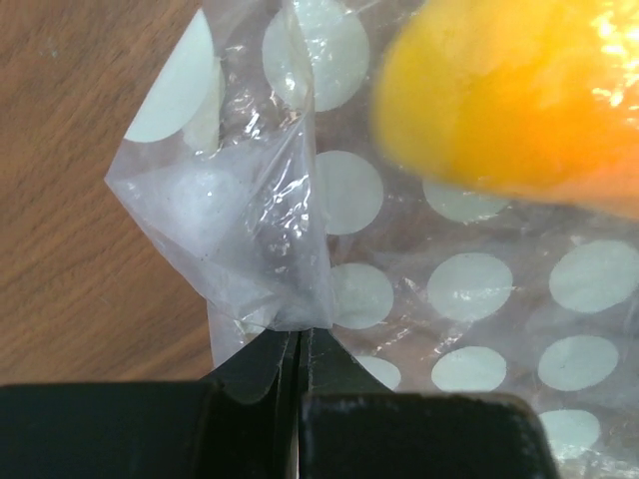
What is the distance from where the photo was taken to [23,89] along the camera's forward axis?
4.65 inches

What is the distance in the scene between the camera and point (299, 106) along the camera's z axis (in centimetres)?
11.3

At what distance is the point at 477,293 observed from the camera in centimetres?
14.1

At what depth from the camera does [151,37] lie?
10.8 cm

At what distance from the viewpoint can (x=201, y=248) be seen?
0.448 feet

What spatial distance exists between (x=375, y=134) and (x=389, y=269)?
4.9 centimetres

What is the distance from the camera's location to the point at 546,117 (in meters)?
0.097

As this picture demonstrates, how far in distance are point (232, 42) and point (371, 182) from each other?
0.057 meters

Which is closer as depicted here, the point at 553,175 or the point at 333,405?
the point at 333,405

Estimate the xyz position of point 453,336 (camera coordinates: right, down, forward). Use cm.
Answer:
(5.0, 3.7, 15.2)

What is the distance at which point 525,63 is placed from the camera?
3.64 inches

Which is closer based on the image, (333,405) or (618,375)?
(333,405)

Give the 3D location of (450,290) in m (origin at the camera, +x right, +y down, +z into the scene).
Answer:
(0.045, 0.017, 0.141)

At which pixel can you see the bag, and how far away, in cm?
[251, 230], 13.5 cm

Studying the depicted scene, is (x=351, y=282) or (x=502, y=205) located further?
(x=351, y=282)

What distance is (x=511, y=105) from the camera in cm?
9.8

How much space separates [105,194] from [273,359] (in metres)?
0.089

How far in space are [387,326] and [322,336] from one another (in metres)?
0.051
